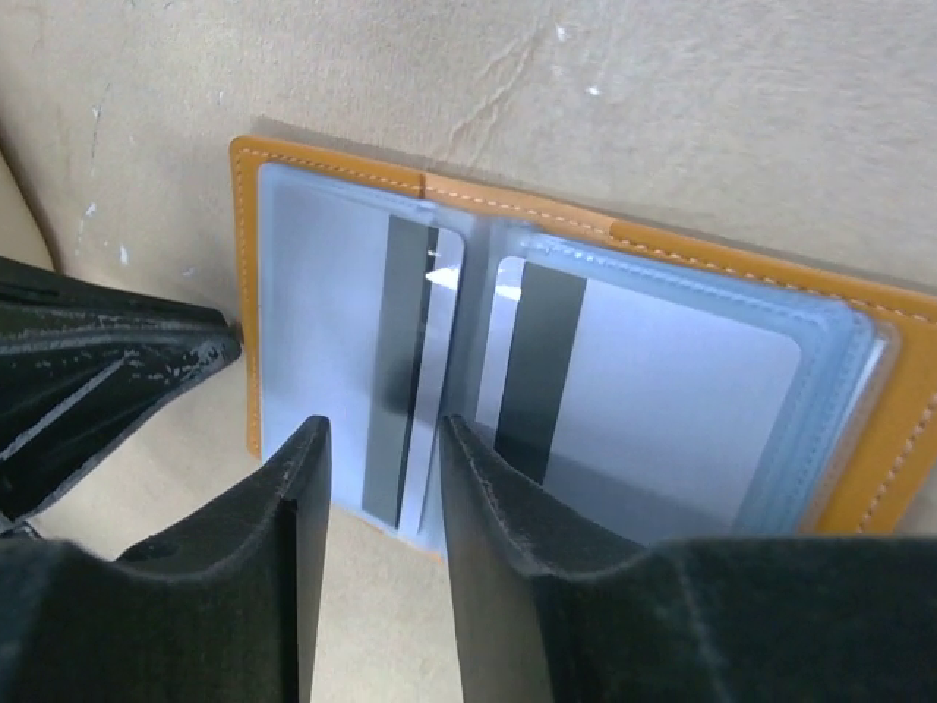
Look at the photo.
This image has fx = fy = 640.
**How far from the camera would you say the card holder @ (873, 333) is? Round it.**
10 cm

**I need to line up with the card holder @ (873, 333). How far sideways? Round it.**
right by 8 cm

